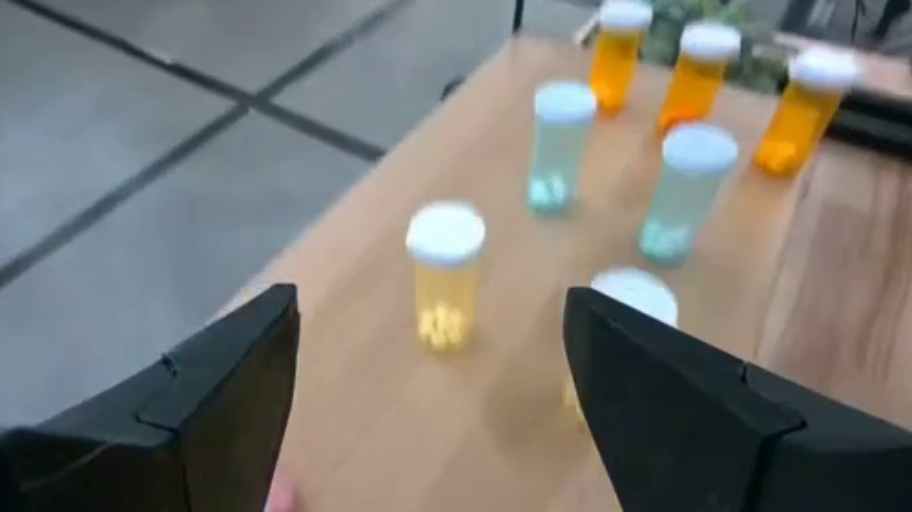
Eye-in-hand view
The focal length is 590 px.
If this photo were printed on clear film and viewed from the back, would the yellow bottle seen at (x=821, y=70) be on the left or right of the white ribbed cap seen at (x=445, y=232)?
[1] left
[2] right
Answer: 1
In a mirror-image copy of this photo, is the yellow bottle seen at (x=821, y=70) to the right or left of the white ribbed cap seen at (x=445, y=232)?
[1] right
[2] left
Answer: 2
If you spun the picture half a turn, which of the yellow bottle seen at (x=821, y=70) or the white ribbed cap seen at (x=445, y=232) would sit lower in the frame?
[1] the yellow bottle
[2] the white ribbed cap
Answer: 1
